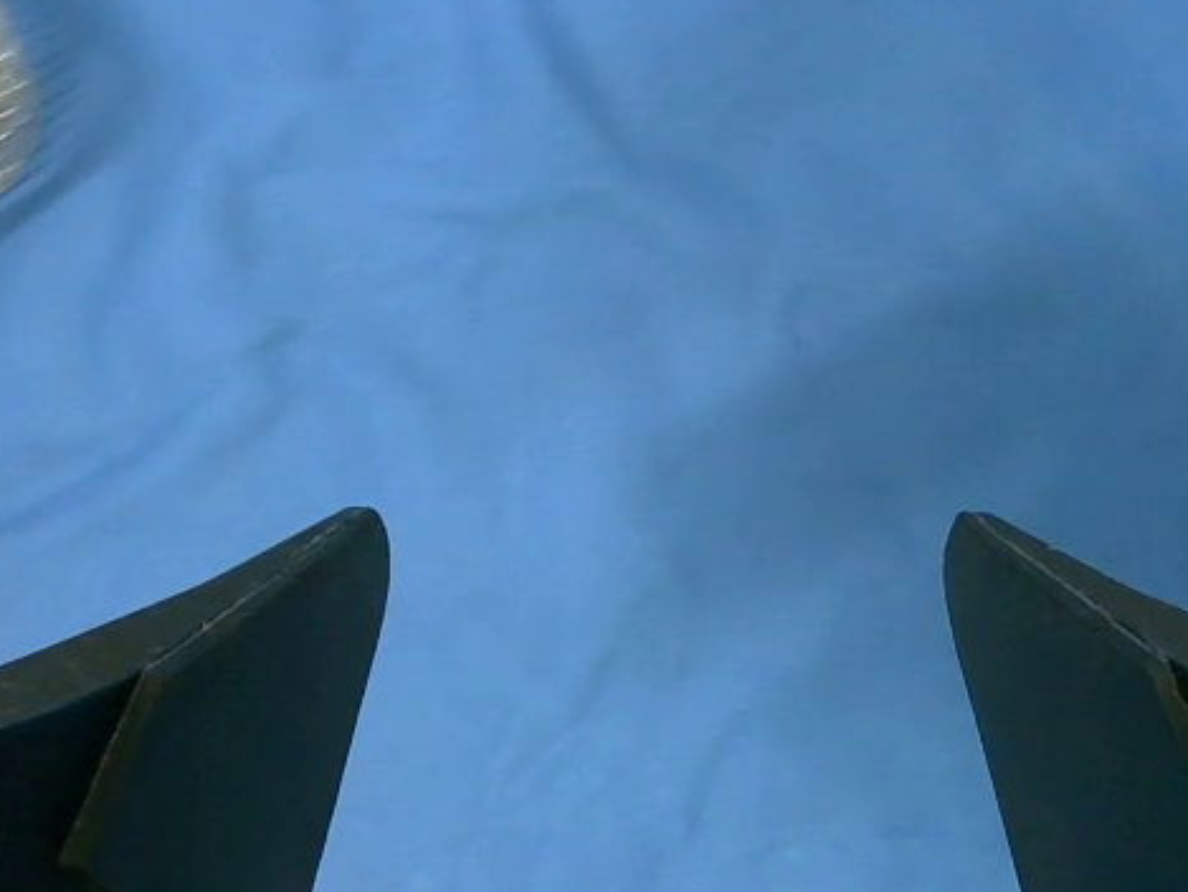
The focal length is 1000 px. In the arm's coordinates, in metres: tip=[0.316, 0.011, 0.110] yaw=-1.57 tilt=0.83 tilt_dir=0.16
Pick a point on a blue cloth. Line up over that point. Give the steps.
Blue cloth: at (685, 193)
Spot straight below the gripper: (725, 442)
Error right in the image ≈ -0.011 m
Error up in the image ≈ 0.063 m
Image right, in the arm's axes = (cos(yaw), sin(yaw)) = (cos(-1.57), sin(-1.57)) = (0.001, -1.000)
Image up, in the arm's axes = (-sin(yaw), cos(yaw)) = (1.000, 0.001)
Move = error right × image right + error up × image up = -0.011 × (0.001, -1.000) + 0.063 × (1.000, 0.001) = (0.063, 0.011) m
New position = tip + move = (0.316, 0.011) + (0.063, 0.011) = (0.379, 0.022) m
Distance to move = √(0.063² + 0.011²) = 0.064 m
Lined up before moving (within 0.02 m)? 0.064 ≥ 0.02, so no
